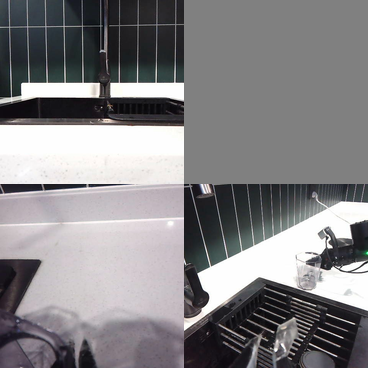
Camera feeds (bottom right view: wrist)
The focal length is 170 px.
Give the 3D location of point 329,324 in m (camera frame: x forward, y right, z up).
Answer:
(0.487, 0.152, -0.137)

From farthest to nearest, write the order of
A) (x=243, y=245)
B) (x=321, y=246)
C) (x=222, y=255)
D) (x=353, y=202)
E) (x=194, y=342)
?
1. (x=353, y=202)
2. (x=321, y=246)
3. (x=243, y=245)
4. (x=222, y=255)
5. (x=194, y=342)

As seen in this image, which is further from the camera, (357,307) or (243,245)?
(243,245)

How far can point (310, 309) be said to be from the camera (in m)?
0.505

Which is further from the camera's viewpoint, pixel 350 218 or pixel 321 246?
pixel 350 218

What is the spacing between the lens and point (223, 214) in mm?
579

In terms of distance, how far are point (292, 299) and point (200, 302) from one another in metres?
0.256

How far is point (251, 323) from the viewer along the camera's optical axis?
0.526 metres

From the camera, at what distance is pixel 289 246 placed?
2.912 ft

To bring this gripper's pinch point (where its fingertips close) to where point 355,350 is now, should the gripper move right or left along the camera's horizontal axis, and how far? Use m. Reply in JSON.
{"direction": "right", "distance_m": 0.169}

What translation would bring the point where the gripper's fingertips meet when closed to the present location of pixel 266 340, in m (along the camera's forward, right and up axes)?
(0.371, -0.019, -0.135)

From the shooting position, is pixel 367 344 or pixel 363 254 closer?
pixel 367 344

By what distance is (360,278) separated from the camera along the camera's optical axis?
2.001 feet

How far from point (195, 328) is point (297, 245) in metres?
0.638

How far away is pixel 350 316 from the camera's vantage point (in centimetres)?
45.7

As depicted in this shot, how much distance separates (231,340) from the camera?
43.7 centimetres

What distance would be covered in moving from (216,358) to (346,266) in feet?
1.806

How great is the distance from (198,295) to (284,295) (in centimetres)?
24.9

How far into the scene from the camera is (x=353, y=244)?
20.07 inches

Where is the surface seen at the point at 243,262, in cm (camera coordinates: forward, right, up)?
(70.6, -13.0, 5.3)

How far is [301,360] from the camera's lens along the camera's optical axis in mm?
395

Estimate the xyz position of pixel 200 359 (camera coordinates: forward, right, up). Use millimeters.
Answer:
(444, -188, -209)

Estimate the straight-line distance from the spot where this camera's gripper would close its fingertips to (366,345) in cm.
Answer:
34.7

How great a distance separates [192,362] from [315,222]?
3.599 ft

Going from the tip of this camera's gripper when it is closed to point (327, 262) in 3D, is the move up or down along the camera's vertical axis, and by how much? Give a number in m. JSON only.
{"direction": "up", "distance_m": 0.078}

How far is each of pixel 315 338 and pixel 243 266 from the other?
39.5cm

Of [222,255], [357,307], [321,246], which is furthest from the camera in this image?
[321,246]
